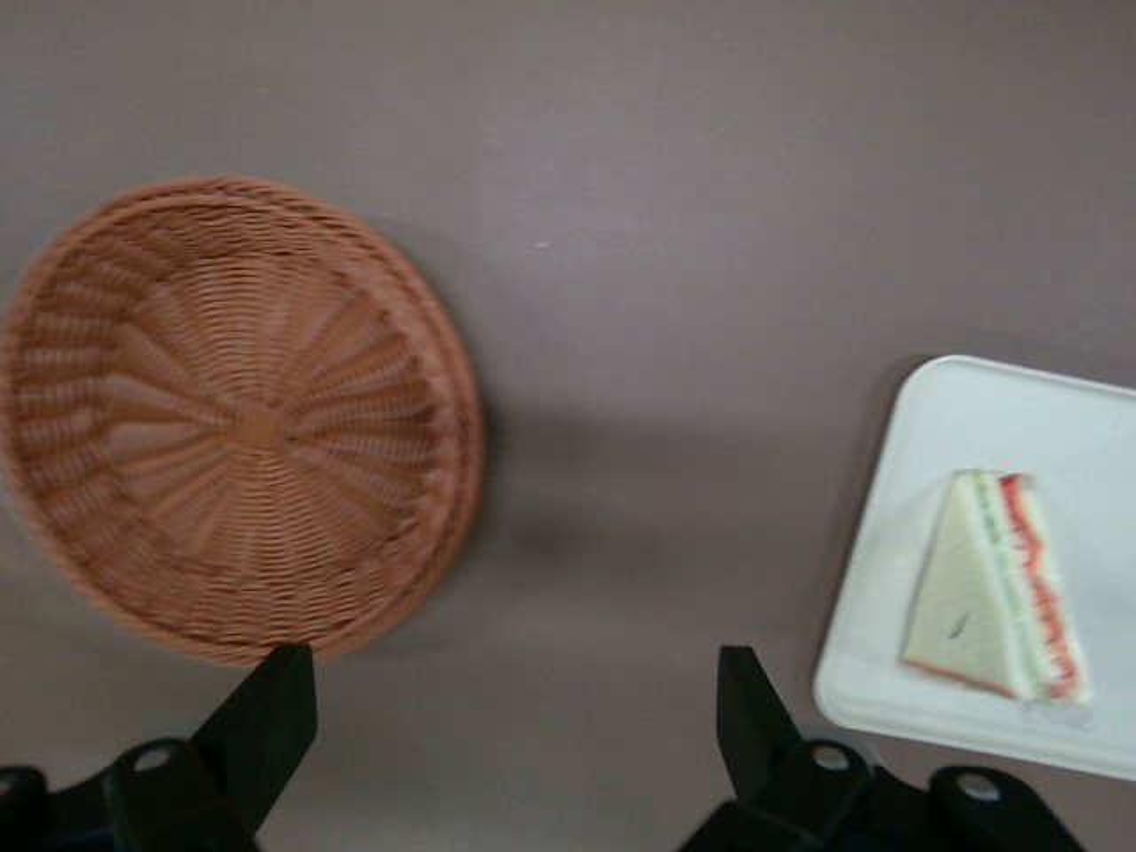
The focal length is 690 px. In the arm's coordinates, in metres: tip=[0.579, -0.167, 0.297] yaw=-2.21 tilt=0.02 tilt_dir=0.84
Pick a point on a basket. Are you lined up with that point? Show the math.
Basket: pixel (245, 442)
Where the gripper would land: (562, 441)
Offset right in the picture ≈ -0.207 m
Offset up in the picture ≈ 0.003 m
Picture right, in the arm's axes = (cos(yaw), sin(yaw)) = (cos(-2.21), sin(-2.21)) = (-0.597, -0.803)
Picture up, in the arm's axes = (-sin(yaw), cos(yaw)) = (0.803, -0.597)
Move = offset right * picture right + offset up * picture up = -0.207 * (-0.597, -0.803) + 0.003 * (0.803, -0.597) = (0.126, 0.164) m
Goal = tip + move = (0.579, -0.167) + (0.126, 0.164) = (0.705, -0.003) m
Length of the move = sqrt(0.126^2 + 0.164^2) = 0.207 m
Lined up (within 0.02 m)? 0.207 >= 0.02, so no
